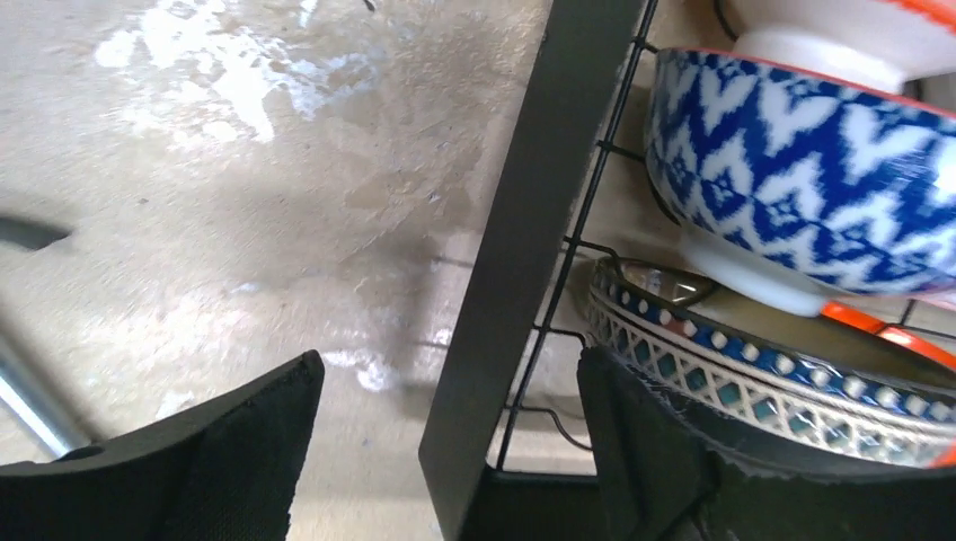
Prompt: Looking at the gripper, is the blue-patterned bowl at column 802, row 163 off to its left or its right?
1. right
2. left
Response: 1.

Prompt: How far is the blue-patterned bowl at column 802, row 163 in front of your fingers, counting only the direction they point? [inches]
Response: 0.5 in

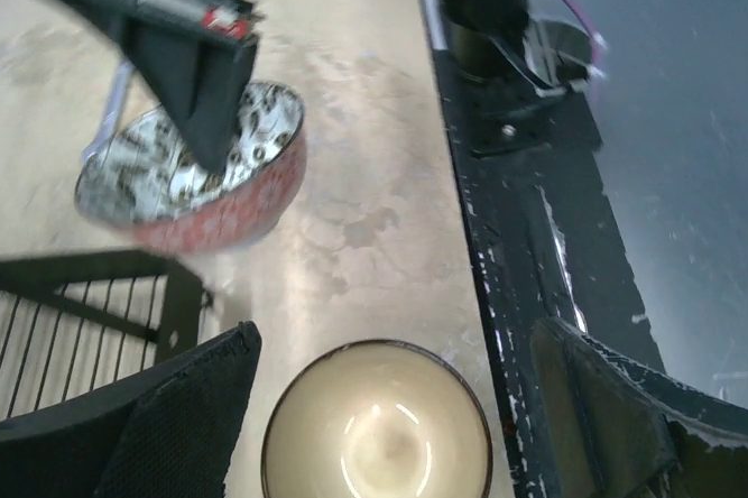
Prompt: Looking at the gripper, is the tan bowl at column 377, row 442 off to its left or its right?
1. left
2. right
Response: 1.

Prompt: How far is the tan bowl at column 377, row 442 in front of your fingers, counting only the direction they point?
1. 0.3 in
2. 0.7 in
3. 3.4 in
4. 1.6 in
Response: 4.

